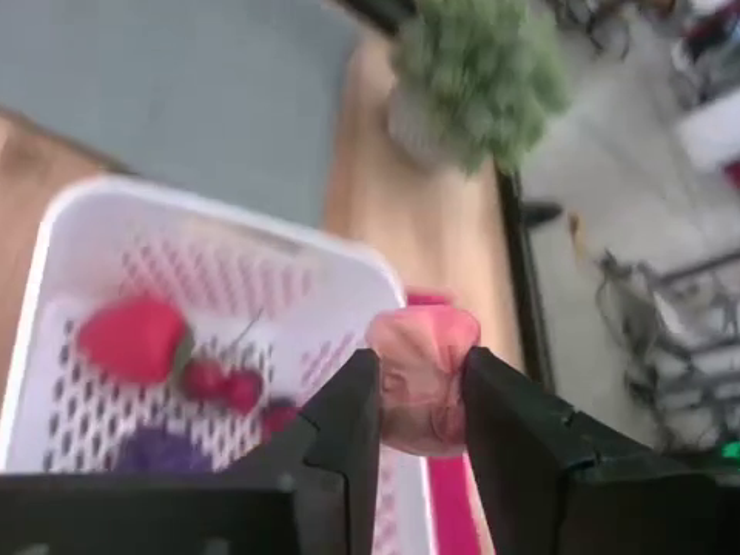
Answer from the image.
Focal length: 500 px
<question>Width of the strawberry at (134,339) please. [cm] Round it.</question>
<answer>4</answer>
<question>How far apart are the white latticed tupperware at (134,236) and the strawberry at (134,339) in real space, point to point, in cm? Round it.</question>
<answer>4</answer>
